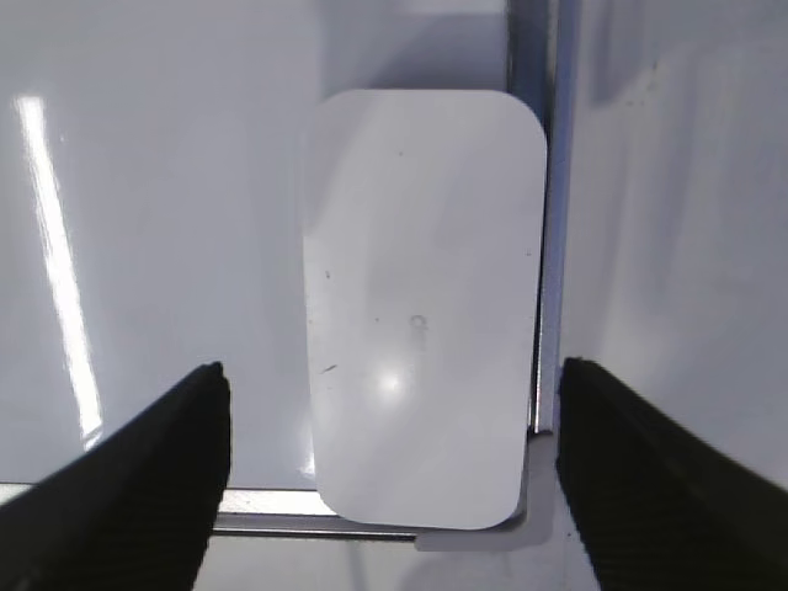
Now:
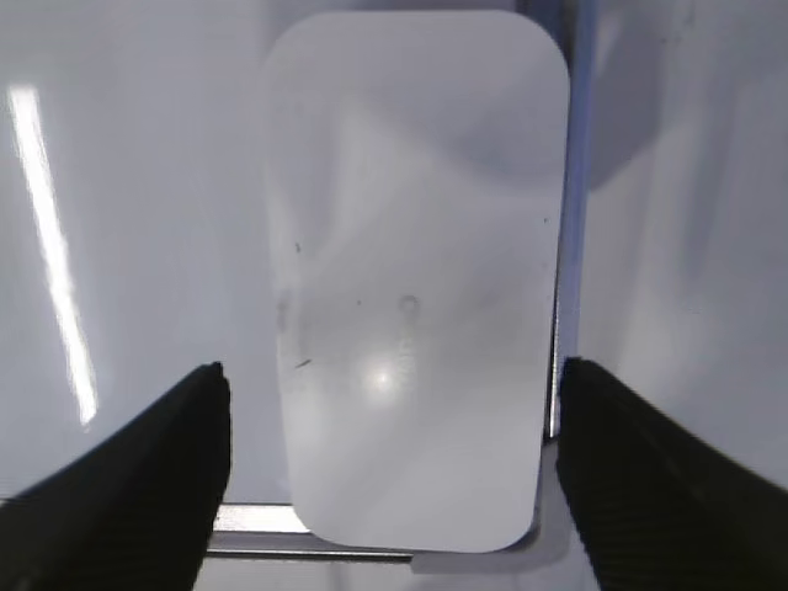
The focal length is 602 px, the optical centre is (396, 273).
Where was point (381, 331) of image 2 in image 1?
[393, 344]
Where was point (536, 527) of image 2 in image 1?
[522, 511]
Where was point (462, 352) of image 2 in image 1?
[460, 362]
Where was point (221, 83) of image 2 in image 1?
[263, 136]
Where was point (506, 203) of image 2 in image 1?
[496, 241]
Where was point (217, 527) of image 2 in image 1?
[247, 510]
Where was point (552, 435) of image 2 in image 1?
[537, 431]
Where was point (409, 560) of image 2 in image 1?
[413, 539]
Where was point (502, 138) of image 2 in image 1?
[493, 190]
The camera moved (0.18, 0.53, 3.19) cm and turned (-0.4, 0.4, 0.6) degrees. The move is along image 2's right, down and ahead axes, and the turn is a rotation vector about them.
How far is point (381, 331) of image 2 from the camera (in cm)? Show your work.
Same point in image 1: (393, 344)
Lens distortion: small
Without the rotation = (393, 344) rotated by (0.4, -0.4, -0.6) degrees = (390, 340)
Shift in x = 390 − 381 = 9 px, too small to triangulate
Estimated depth ≈ 14.4 cm
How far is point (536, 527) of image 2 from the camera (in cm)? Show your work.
Same point in image 1: (522, 511)
Lens distortion: small
Without the rotation = (522, 511) rotated by (0.4, -0.4, -0.6) degrees = (520, 505)
Shift in y = 505 − 527 = -22 px
Pixels from centre = 505 − 273 = 232 px
Depth = (focal length × move down − pixels from centre × move ahead) / shift = (602 × 0.53 − 232 × 3.19) / (-22) = (319.06 − 740.08) / (-22) = -421.02 / (-22) = 19.1 cm
